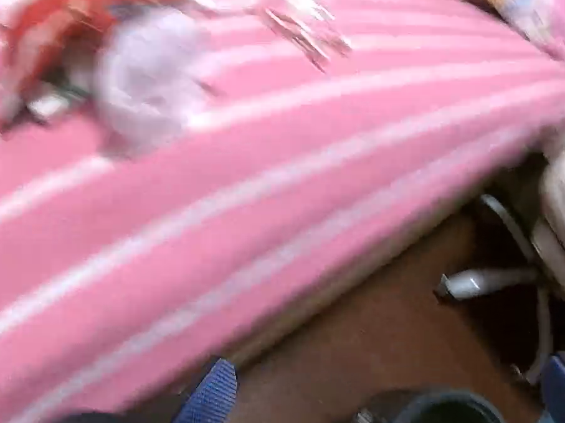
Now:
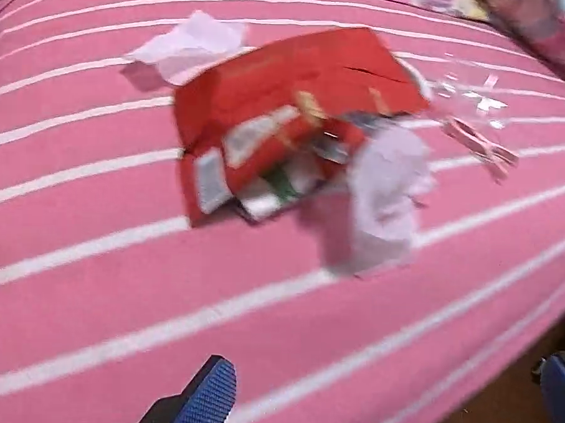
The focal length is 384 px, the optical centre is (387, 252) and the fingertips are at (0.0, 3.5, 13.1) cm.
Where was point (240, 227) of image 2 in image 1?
[33, 131]
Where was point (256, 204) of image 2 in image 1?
[44, 107]
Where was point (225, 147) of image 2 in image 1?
[17, 62]
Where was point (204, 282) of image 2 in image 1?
out of view
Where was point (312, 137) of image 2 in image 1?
[83, 34]
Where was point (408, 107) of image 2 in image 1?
out of view
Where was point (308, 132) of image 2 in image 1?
[72, 27]
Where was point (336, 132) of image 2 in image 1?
[98, 24]
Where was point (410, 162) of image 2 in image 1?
[175, 40]
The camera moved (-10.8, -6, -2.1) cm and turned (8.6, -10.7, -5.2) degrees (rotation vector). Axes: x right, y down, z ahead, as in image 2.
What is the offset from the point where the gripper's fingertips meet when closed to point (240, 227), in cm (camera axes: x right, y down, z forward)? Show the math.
Match in image 1: (33, 131)
Lens distortion: too large to triangulate
Estimated depth ≈ 24.9 cm
Right of the camera ≈ -10.1 cm
Down from the camera ≈ -1.7 cm
From the fingertips = (right, down, depth) − fingertips = (-10.1, -1.7, 24.9) − (0.0, 3.5, 13.1) = (-10.1, -5.2, 11.8) cm
Would closing now pinch that exact spot? no
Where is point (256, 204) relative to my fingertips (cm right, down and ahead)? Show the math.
Match in image 1: (44, 107)
Lens distortion: too large to triangulate
Estimated depth ≈ 24.7 cm
Right of the camera ≈ -8.8 cm
Down from the camera ≈ -3.2 cm
From the fingertips = (right, down, depth) − fingertips = (-8.8, -3.2, 24.7) − (0.0, 3.5, 13.1) = (-8.8, -6.7, 11.6) cm
Would closing now pinch that exact spot? no
